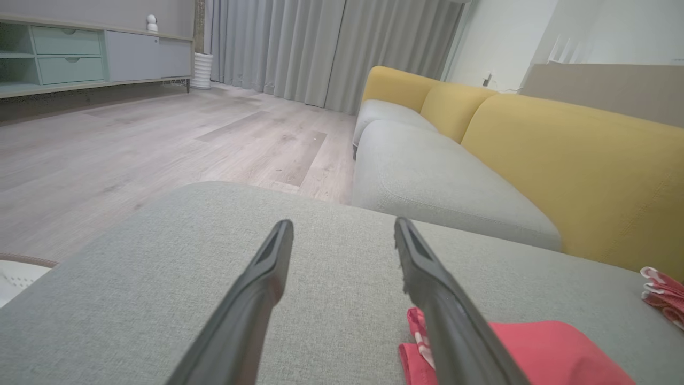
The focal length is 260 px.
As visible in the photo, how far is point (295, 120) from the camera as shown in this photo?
8.745 feet

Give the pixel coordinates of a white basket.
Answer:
(16,272)

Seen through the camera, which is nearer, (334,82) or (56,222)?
(56,222)

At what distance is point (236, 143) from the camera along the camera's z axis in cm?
169.1

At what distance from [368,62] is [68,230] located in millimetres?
3584

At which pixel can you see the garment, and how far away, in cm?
(544, 347), 22.0 cm

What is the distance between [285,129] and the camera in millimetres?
2277

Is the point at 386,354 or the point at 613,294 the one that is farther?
the point at 613,294

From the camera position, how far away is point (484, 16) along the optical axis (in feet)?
8.102

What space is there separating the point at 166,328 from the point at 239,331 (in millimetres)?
212

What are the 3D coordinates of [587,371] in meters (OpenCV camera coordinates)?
(0.199, 0.136, 0.197)

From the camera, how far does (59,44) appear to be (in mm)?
1347

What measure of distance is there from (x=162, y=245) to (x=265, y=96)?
3.668 meters

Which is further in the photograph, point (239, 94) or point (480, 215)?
point (239, 94)

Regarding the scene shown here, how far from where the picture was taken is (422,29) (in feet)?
10.760

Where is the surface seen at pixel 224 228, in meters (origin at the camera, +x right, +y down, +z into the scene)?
(-0.157, 0.033, 0.347)

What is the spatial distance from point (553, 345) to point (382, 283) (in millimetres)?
168

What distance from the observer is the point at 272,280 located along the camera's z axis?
0.079 metres

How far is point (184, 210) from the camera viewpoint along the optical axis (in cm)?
37.3
